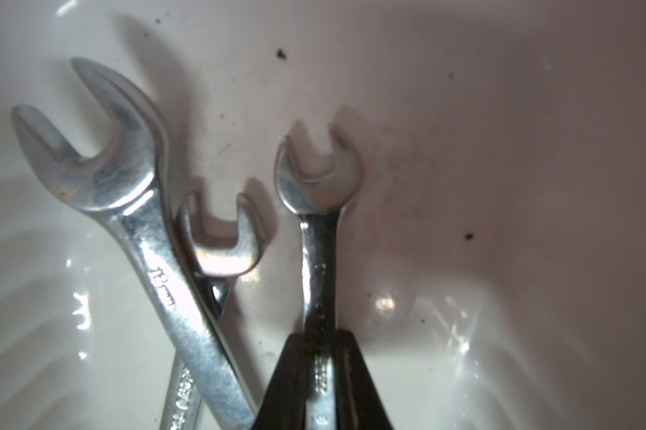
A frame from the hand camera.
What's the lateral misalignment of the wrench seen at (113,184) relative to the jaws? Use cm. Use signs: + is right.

-5.3

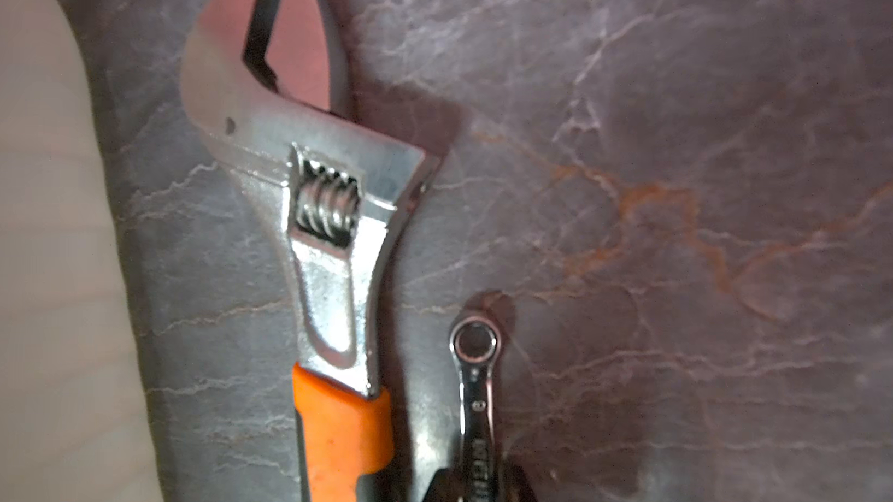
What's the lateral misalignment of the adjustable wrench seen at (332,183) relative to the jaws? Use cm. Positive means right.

-3.1

